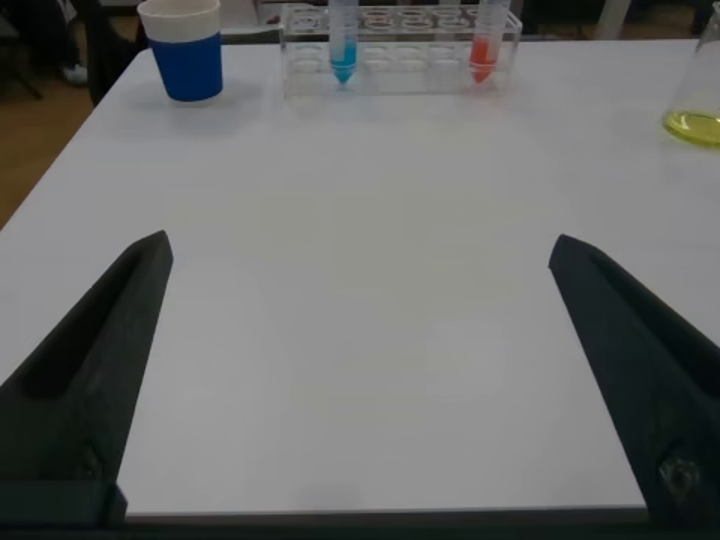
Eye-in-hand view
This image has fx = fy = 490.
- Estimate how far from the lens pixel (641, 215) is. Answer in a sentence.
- The scene depth at pixel (641, 215) is 0.382m.
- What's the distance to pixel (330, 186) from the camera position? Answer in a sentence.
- The range from the camera to pixel (330, 186) is 0.395m.
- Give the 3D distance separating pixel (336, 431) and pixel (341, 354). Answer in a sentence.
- The distance separating pixel (336, 431) and pixel (341, 354) is roughly 0.046m.
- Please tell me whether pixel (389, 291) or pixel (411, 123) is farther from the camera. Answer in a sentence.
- Of the pair pixel (389, 291) and pixel (411, 123), the one farther out is pixel (411, 123).
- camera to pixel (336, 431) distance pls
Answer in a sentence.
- The scene depth at pixel (336, 431) is 0.240m.
